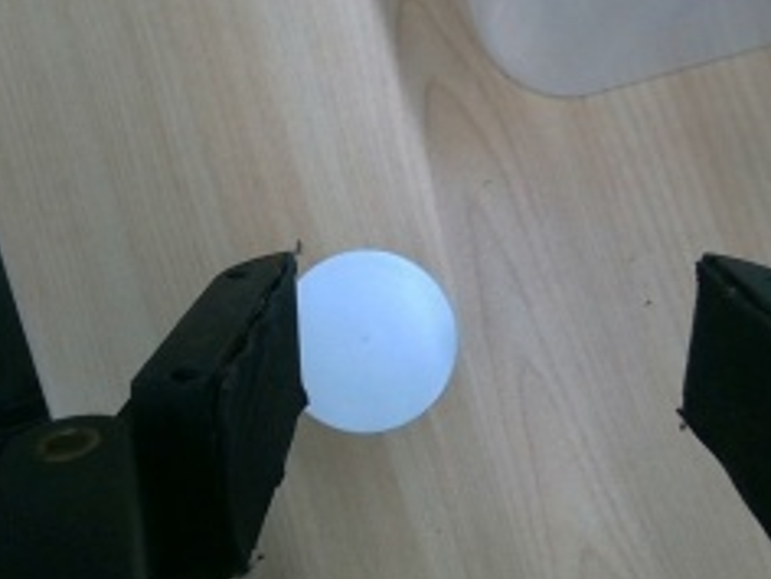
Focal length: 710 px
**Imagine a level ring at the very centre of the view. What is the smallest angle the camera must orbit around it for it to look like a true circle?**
2°

